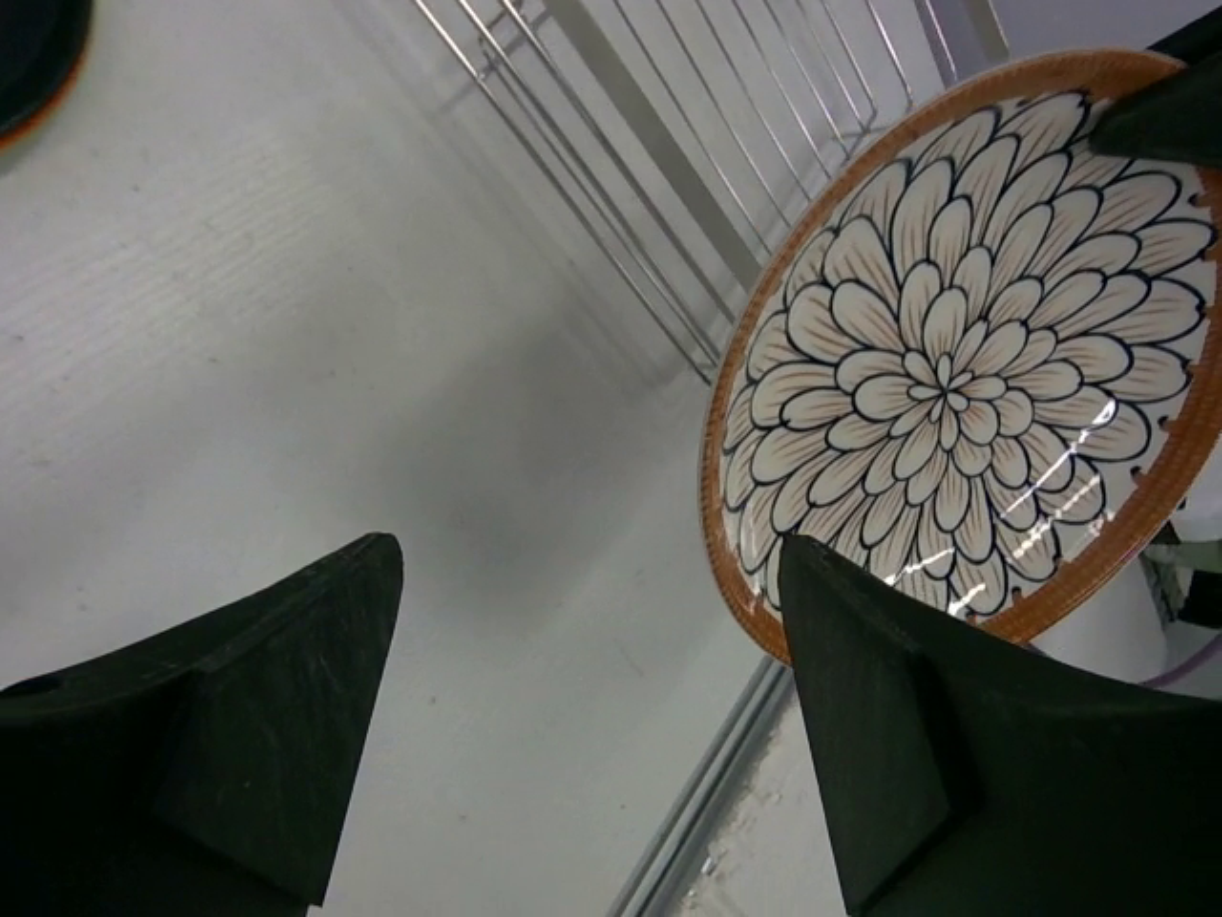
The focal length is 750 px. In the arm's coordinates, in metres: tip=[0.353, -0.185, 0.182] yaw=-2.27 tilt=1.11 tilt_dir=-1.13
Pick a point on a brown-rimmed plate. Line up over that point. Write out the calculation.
Brown-rimmed plate: pixel (974, 354)
Where the gripper would land: (295, 536)
Gap right in the picture ~ 0.148 m
Gap up in the picture ~ 0.059 m
Picture right, in the arm's axes = (cos(yaw), sin(yaw)) = (cos(-2.27), sin(-2.27)) = (-0.644, -0.765)
Picture up, in the arm's axes = (-sin(yaw), cos(yaw)) = (0.765, -0.644)
Move = gap right * picture right + gap up * picture up = 0.148 * (-0.644, -0.765) + 0.059 * (0.765, -0.644) = (-0.050, -0.151) m
New position = tip + move = (0.353, -0.185) + (-0.050, -0.151) = (0.303, -0.336) m
Distance to move = sqrt((-0.050)**2 + (-0.151)**2) = 0.159 m
Lined up to begin with (within 0.02 m)? 0.159 >= 0.02, so no
